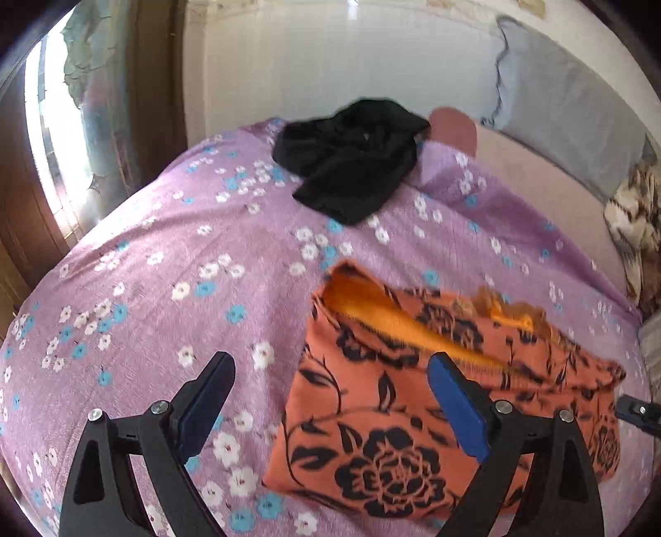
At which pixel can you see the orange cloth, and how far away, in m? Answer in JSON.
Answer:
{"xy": [397, 413], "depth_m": 0.175}

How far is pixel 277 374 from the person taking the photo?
0.676 ft

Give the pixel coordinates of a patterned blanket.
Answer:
(636, 223)

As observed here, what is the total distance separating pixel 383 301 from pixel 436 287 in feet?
0.411

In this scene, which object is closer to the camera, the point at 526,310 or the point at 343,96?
the point at 526,310

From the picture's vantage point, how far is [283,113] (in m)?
0.693

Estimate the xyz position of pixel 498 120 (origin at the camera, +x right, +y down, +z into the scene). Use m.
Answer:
(0.393, -0.382, 0.400)

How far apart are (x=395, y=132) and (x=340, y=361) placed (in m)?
0.448

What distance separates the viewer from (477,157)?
37.1 cm

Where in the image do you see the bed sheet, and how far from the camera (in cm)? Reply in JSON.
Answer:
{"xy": [145, 298], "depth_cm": 23.7}

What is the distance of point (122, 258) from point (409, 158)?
512mm

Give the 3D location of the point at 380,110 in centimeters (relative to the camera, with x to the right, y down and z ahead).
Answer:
(11.0, -37.4, 44.6)

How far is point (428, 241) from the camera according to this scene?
0.367 metres

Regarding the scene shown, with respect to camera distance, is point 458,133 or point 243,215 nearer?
point 243,215

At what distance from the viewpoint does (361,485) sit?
0.133 m

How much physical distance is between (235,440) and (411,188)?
0.452 metres

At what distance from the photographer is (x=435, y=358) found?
0.338 feet

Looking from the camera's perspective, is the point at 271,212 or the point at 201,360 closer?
the point at 201,360

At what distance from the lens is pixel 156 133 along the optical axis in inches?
24.10

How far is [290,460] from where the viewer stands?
0.453ft
